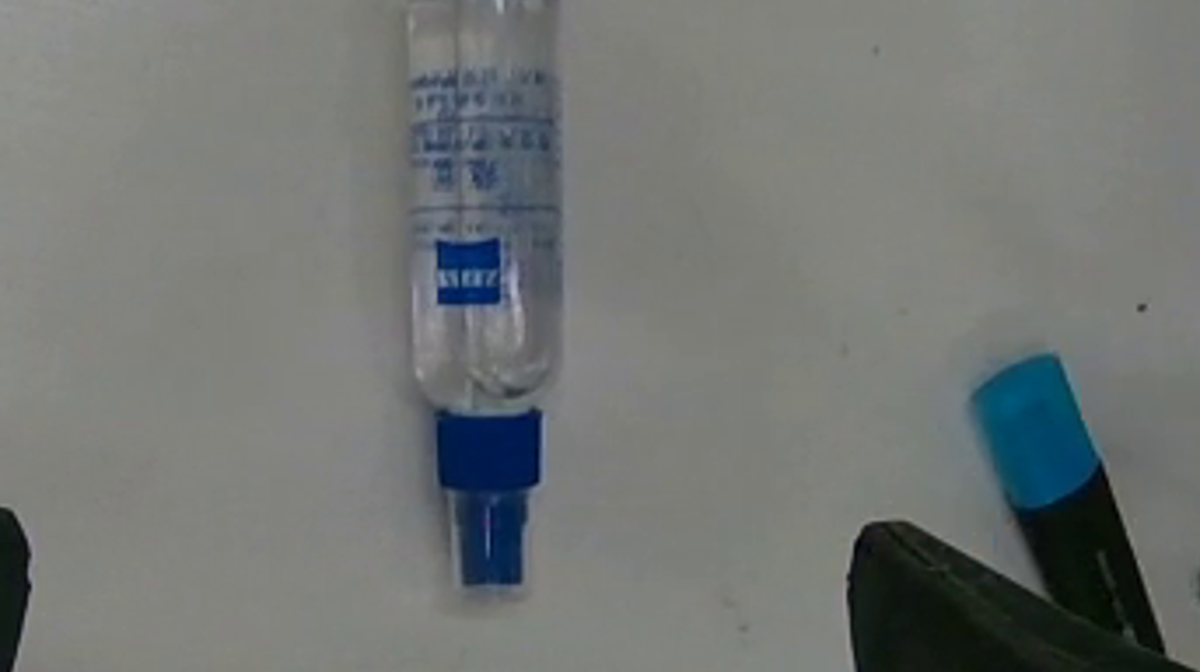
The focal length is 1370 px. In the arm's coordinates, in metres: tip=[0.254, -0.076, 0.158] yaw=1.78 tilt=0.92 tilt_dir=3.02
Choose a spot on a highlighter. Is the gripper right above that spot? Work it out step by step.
Highlighter: pixel (1054, 474)
Going straight down, the gripper lands at: (187, 448)
Offset right in the image ≈ 0.216 m
Offset up in the image ≈ -0.011 m
Image right, in the arm's axes = (cos(yaw), sin(yaw)) = (cos(1.78), sin(1.78)) = (-0.208, 0.978)
Image up, in the arm's axes = (-sin(yaw), cos(yaw)) = (-0.978, -0.208)
Move = offset right × image right + offset up × image up = 0.216 × (-0.208, 0.978) + (-0.011) × (-0.978, -0.208) = (-0.034, 0.214) m
Target = tip + move = (0.254, -0.076) + (-0.034, 0.214) = (0.220, 0.138) m
Length of the move = √((-0.034)² + 0.214²) = 0.217 m
Lined up (within 0.02 m)? 0.217 ≥ 0.02, so no
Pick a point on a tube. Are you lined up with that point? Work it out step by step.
Tube: pixel (484, 243)
Going straight down, the gripper lands at: (187, 448)
Offset right in the image ≈ 0.054 m
Offset up in the image ≈ 0.042 m
Image right, in the arm's axes = (cos(yaw), sin(yaw)) = (cos(1.78), sin(1.78)) = (-0.208, 0.978)
Image up, in the arm's axes = (-sin(yaw), cos(yaw)) = (-0.978, -0.208)
Move = offset right × image right + offset up × image up = 0.054 × (-0.208, 0.978) + 0.042 × (-0.978, -0.208) = (-0.052, 0.044) m
Target = tip + move = (0.254, -0.076) + (-0.052, 0.044) = (0.202, -0.032) m
Length of the move = √((-0.052)² + 0.044²) = 0.068 m
Lined up (within 0.02 m)? 0.068 ≥ 0.02, so no
